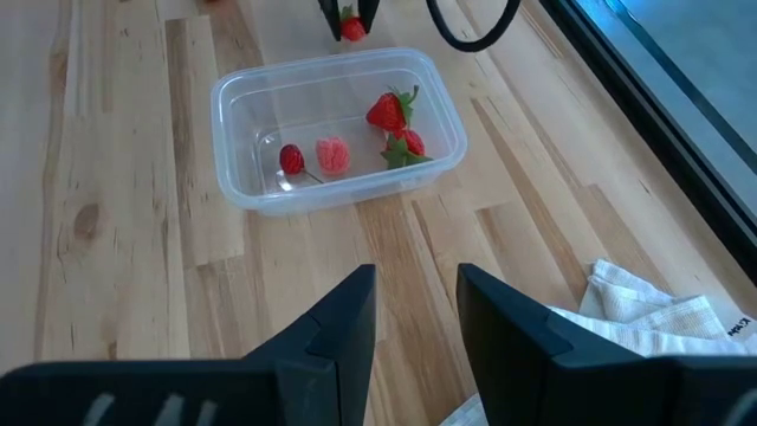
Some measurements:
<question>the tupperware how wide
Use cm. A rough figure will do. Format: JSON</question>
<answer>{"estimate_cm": 12}</answer>
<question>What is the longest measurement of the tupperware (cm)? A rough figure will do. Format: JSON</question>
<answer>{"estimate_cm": 18}</answer>
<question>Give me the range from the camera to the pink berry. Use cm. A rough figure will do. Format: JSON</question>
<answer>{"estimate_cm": 31}</answer>
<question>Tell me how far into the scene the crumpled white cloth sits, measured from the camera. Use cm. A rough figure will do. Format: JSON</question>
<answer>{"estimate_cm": 26}</answer>
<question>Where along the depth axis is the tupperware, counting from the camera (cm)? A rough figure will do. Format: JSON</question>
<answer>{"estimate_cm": 34}</answer>
